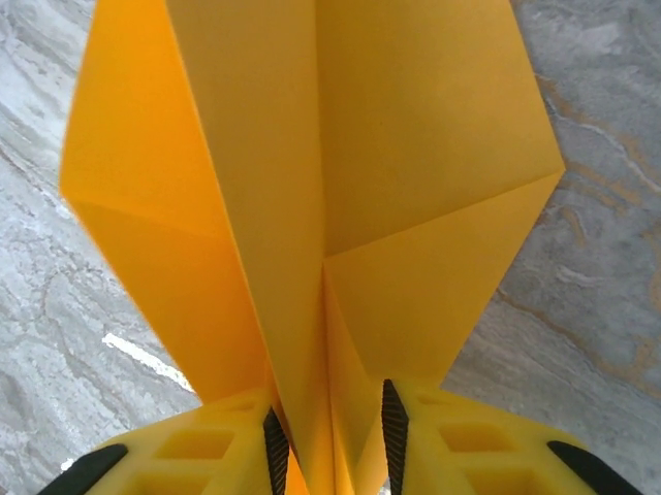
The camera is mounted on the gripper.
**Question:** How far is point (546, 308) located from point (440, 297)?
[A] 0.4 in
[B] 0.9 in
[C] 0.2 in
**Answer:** B

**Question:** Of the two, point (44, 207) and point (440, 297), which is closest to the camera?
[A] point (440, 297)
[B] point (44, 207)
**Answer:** A

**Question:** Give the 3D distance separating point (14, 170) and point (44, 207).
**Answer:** 0.6 in

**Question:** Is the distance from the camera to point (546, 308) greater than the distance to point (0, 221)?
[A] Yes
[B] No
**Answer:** B

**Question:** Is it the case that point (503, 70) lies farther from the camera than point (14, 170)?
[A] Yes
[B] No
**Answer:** B

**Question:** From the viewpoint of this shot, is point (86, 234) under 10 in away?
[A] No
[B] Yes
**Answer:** B

